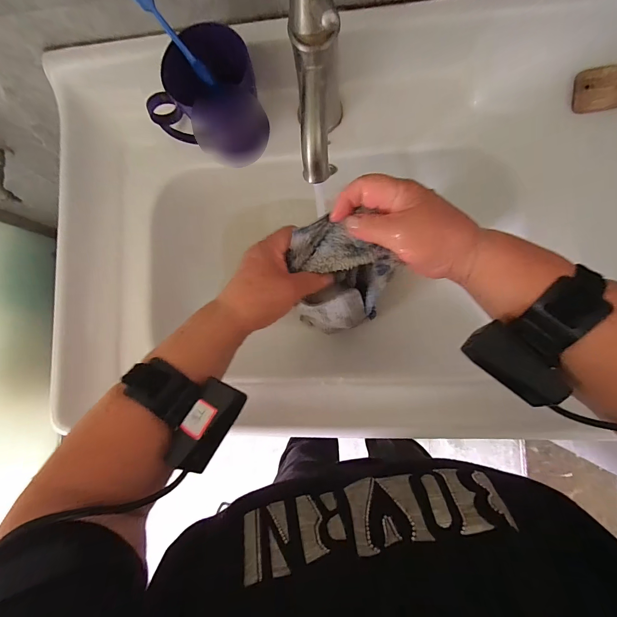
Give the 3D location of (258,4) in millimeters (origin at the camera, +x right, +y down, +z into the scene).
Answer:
(-52, -317, 344)

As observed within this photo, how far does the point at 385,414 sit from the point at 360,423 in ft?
0.106

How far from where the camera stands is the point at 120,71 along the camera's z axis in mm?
416

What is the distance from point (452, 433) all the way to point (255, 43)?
0.515 metres

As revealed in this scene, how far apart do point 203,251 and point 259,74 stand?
0.244 m

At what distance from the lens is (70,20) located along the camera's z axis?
1.194 feet

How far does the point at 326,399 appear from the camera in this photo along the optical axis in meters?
0.408

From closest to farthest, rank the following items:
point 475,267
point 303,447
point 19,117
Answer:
point 475,267 → point 19,117 → point 303,447

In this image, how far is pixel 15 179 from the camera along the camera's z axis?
0.749 metres

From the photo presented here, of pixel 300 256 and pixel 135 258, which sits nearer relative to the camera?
pixel 300 256

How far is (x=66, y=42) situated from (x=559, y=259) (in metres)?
0.564

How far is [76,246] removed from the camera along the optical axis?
16.90 inches

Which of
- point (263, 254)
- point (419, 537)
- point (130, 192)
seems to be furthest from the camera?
point (130, 192)

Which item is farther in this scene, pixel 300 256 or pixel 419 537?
pixel 300 256

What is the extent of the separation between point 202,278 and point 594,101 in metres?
0.528

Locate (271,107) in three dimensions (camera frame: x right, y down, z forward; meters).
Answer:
(-0.051, -0.276, 0.456)

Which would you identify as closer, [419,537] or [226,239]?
[419,537]

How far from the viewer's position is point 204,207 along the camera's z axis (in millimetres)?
471

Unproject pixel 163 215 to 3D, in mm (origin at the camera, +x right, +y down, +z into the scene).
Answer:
(-195, -125, 447)

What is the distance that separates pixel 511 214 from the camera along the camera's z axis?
426mm

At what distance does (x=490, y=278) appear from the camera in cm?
25.7

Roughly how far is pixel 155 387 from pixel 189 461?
2.48 inches

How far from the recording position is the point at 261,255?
322 millimetres
